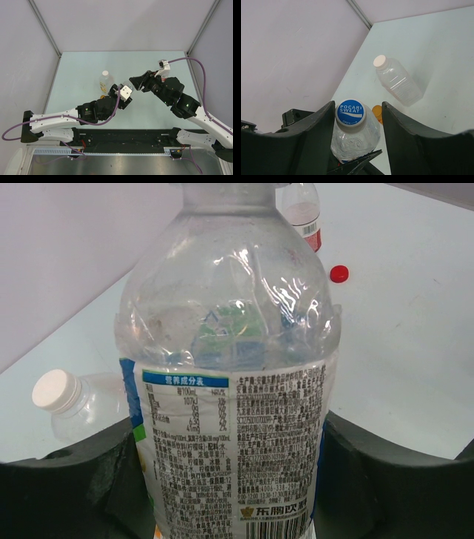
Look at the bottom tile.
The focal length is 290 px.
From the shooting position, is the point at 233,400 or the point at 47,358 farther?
the point at 47,358

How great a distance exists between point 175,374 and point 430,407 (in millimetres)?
421

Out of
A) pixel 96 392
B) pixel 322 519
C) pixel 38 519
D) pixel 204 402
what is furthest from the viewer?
pixel 96 392

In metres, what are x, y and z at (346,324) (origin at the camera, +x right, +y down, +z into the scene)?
(0.176, -0.063, 0.477)

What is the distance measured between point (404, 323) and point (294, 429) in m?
0.45

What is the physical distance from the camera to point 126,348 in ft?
0.26

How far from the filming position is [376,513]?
6.3 centimetres

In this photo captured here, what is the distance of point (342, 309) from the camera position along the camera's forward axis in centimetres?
48.9

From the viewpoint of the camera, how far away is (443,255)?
48.7 centimetres

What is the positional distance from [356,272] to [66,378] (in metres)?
0.48

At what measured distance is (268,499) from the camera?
3.35 inches

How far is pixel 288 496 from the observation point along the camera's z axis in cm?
8.5

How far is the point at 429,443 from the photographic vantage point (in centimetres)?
37.0

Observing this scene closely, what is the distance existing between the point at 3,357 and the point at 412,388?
2.610 ft

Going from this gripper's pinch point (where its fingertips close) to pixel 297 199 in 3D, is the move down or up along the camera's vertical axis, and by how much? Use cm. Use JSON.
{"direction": "up", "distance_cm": 28.0}

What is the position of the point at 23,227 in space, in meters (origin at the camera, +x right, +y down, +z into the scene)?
(-0.392, -0.247, 0.520)

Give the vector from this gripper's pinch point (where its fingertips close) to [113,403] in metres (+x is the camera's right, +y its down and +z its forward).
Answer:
(-0.130, 0.024, 0.152)

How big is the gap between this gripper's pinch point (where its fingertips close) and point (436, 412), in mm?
356

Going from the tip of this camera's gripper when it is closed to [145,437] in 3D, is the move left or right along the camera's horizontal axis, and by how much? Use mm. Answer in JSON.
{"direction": "left", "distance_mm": 25}

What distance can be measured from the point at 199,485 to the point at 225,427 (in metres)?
0.02

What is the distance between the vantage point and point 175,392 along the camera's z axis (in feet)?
0.24

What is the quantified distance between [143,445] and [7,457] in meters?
0.63

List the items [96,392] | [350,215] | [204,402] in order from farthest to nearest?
[350,215]
[96,392]
[204,402]

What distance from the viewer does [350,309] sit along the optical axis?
48.8 centimetres

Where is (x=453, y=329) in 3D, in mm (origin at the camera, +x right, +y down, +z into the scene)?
(318, -49, 426)

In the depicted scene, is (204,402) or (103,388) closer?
(204,402)

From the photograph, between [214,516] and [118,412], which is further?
[118,412]
